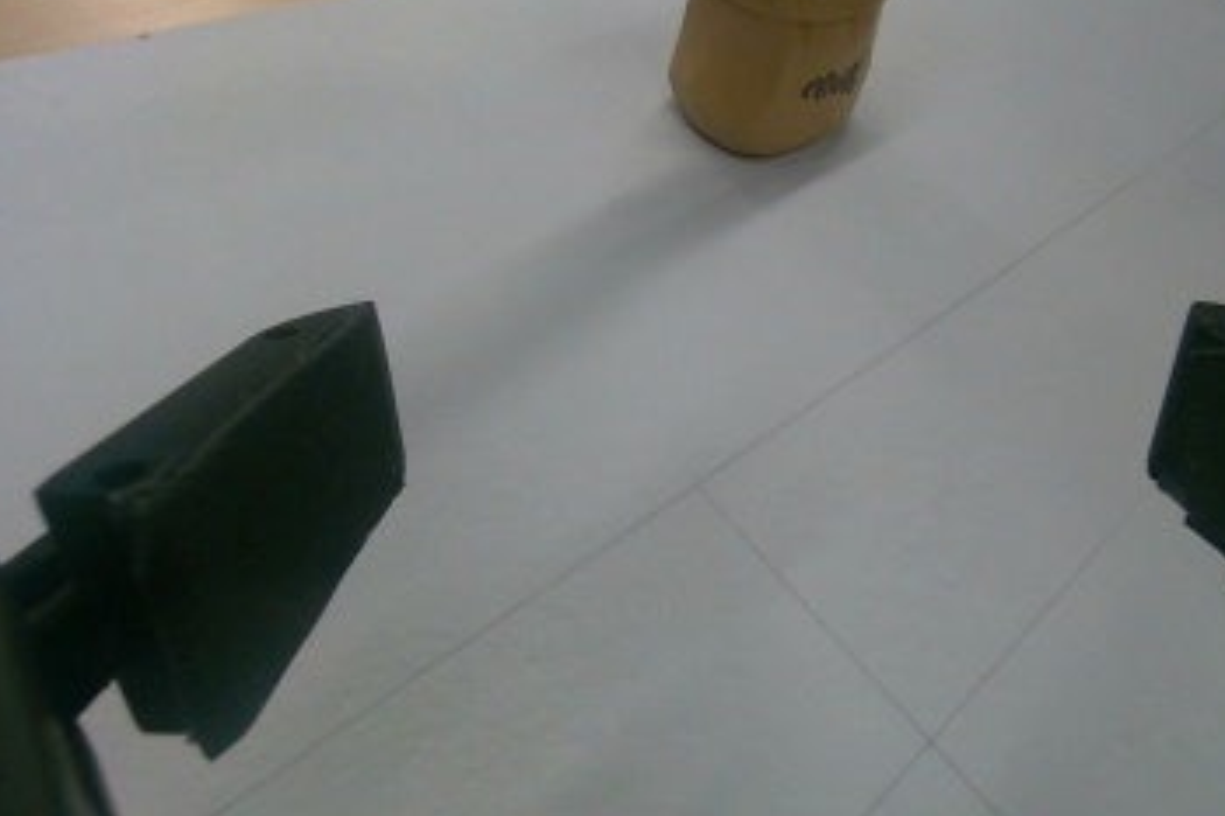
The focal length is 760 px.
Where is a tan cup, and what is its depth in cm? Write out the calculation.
Pixel: (778, 68)
Edges: (670, 68), (866, 68)
Size in pixels = 866 - 670 = 196 px
Actual size ≈ 8.0 cm
Distance = focal length * actual size / size in pixels = 760 * 8.0 / 196 = 31.0 cm
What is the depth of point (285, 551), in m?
0.067
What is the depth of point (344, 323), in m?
0.075
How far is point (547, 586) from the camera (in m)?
0.200
